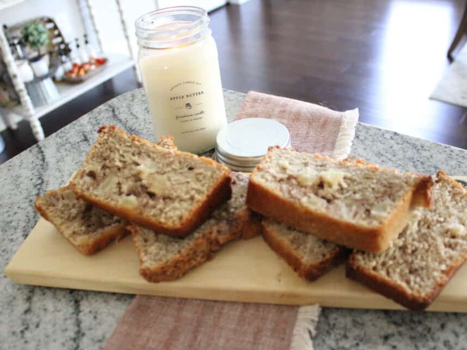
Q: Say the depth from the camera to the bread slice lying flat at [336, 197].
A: approx. 40.9 centimetres
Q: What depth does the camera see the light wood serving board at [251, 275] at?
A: approx. 41.0 centimetres
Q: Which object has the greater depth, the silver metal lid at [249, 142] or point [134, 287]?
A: the silver metal lid at [249, 142]
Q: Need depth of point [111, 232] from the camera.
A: approx. 42.9 centimetres
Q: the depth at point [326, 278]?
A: approx. 40.5 centimetres
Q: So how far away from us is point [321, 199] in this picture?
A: approx. 40.6 centimetres
